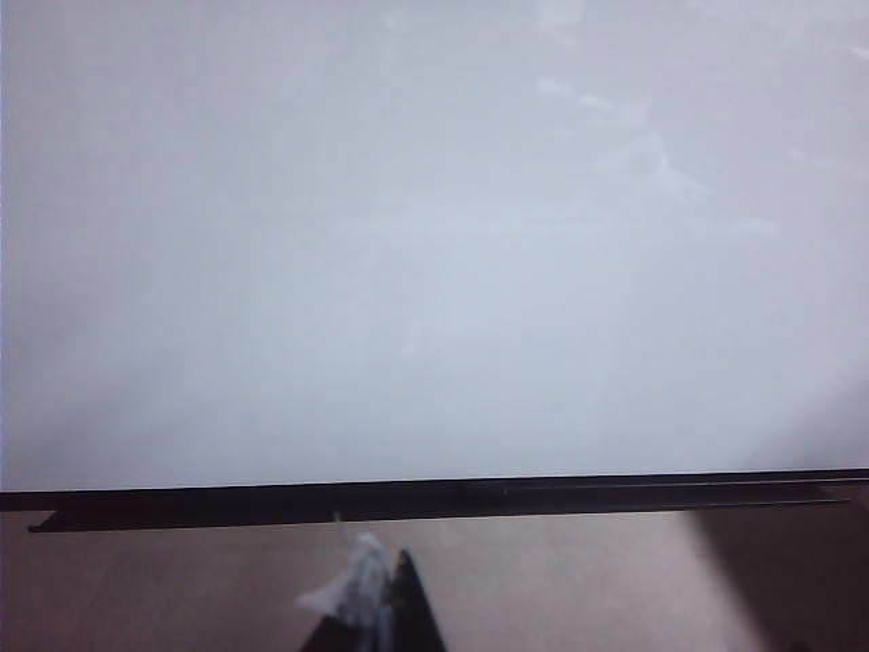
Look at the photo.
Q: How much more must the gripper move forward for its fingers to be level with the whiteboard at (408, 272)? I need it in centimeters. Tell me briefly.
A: Something like 30.3 centimetres.
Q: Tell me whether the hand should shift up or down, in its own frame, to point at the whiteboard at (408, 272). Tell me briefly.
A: Move the gripper down.
